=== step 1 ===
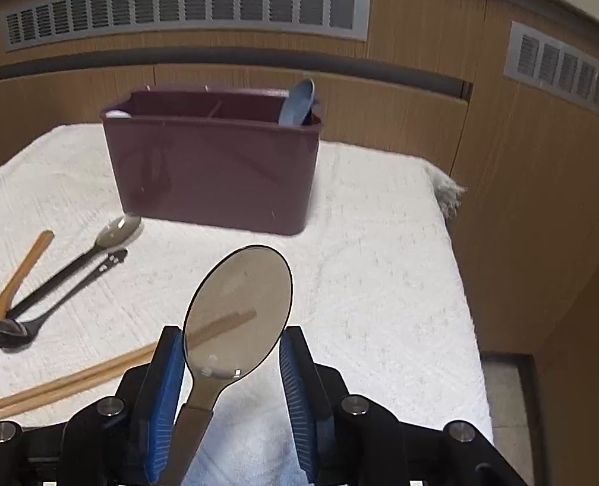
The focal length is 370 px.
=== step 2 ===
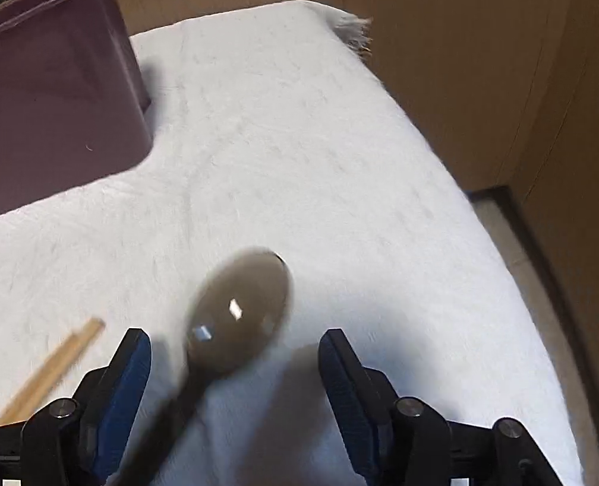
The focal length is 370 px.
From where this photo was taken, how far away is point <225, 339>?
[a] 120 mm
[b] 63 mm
[a]
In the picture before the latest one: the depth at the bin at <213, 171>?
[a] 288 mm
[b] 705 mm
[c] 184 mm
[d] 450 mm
[a]
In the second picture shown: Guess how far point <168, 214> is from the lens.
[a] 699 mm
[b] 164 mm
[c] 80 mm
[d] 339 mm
[b]
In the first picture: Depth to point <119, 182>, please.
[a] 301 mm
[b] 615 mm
[a]
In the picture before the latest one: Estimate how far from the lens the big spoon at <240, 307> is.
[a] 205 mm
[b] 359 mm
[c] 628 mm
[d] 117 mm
[d]
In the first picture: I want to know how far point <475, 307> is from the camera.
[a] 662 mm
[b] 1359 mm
[a]
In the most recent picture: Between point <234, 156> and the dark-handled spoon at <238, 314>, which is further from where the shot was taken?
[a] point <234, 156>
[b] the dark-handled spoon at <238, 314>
[a]
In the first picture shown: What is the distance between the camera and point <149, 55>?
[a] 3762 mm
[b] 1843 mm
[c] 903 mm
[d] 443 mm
[d]
